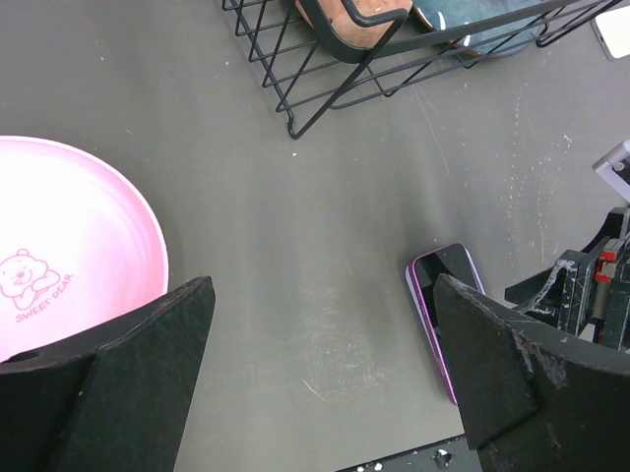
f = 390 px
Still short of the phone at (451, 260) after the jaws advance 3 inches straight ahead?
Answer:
yep
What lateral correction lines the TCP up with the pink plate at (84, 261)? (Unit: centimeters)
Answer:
About 17.8 centimeters to the left, I think.
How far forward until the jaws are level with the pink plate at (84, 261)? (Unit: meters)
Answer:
0.087 meters or so.
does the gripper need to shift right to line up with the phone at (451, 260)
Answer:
yep
